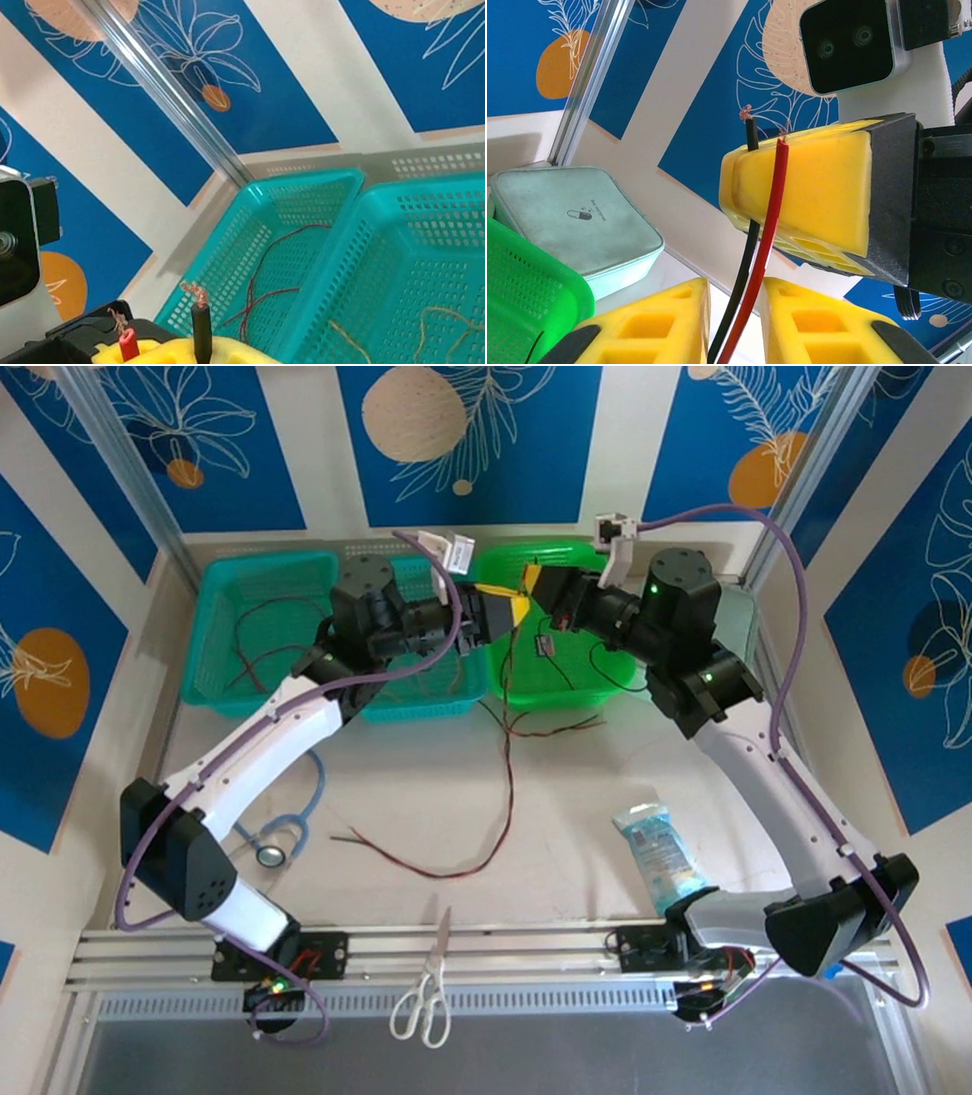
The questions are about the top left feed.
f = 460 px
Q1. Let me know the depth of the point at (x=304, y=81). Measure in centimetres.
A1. About 67.1 cm.

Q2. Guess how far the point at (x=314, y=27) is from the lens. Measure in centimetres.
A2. Around 58.9 cm.

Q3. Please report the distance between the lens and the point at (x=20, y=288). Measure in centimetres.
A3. It's about 14.7 cm away.

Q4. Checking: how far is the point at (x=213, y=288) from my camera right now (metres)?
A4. The point at (x=213, y=288) sits about 0.773 m away.

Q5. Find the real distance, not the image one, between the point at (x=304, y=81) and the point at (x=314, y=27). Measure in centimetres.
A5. Close to 9.5 cm.

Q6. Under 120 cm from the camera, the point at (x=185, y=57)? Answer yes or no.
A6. yes

